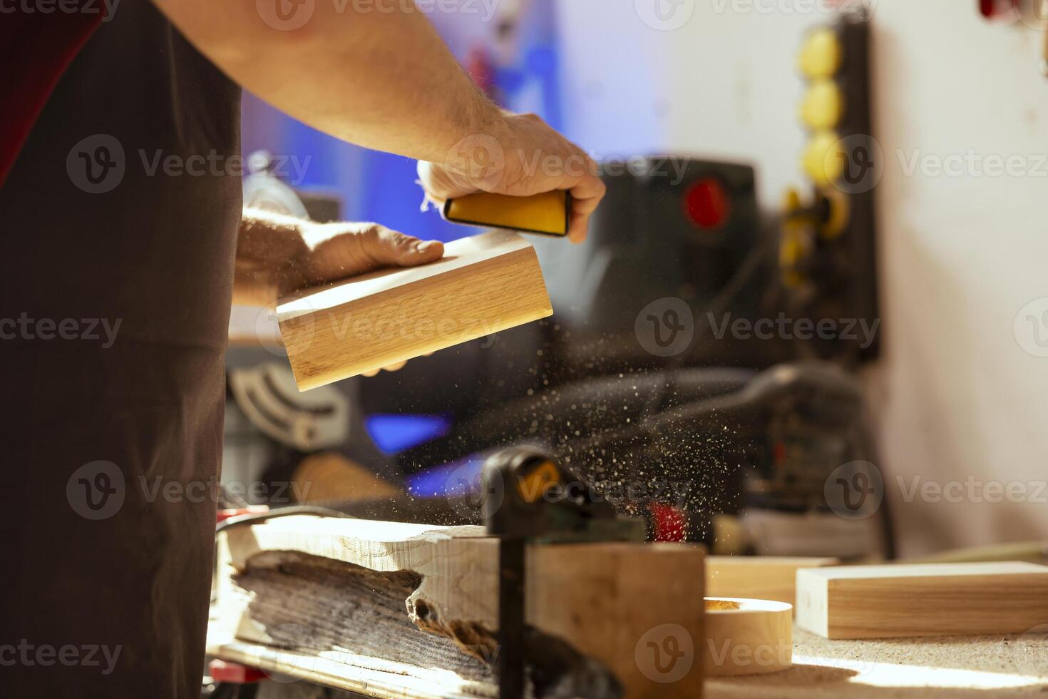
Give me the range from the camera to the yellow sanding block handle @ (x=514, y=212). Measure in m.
About 1.085 m

